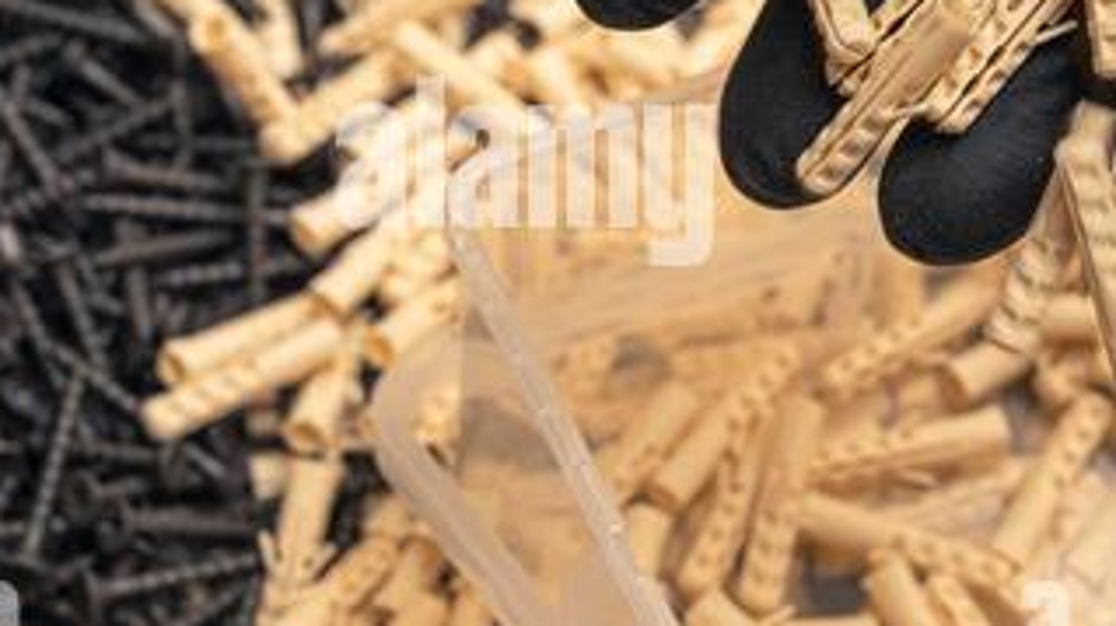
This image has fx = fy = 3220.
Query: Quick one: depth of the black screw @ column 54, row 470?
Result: ~63.8 cm
